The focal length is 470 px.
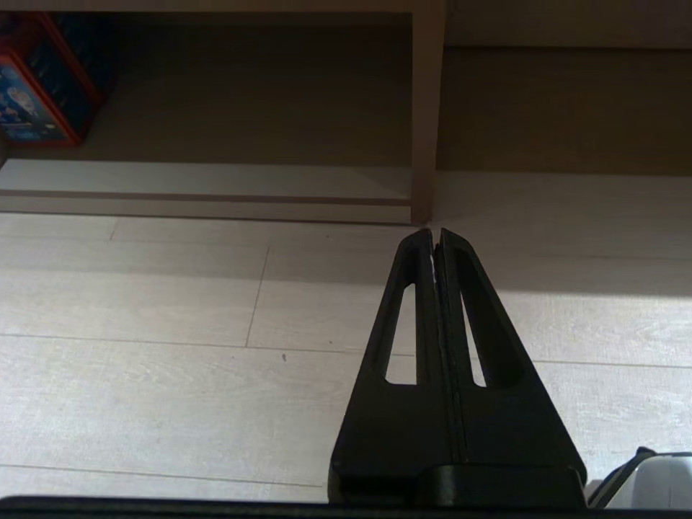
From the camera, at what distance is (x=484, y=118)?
0.972 m

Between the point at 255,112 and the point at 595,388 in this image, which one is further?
the point at 255,112

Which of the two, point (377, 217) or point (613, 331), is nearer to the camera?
point (613, 331)

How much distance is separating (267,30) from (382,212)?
1.783 ft

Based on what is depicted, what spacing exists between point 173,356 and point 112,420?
123mm

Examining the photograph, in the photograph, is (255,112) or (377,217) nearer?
(377,217)

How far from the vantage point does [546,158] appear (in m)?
0.901

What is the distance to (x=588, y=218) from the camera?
821 millimetres

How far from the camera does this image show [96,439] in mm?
734

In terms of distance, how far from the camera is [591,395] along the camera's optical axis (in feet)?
2.191

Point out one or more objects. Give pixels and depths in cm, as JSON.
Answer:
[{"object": "divider post", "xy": [426, 108], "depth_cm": 63.5}, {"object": "pale raised base board", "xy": [197, 179], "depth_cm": 88.0}]

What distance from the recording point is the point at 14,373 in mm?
807

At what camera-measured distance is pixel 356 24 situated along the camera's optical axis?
3.446ft

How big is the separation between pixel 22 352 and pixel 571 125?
3.585 feet

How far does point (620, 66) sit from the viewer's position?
1.000 m

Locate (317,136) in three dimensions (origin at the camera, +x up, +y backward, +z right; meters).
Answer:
(0.232, -0.898, -0.050)

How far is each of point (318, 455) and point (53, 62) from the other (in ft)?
2.662

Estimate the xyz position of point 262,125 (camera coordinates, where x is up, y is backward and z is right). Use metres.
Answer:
(0.258, -0.929, -0.156)
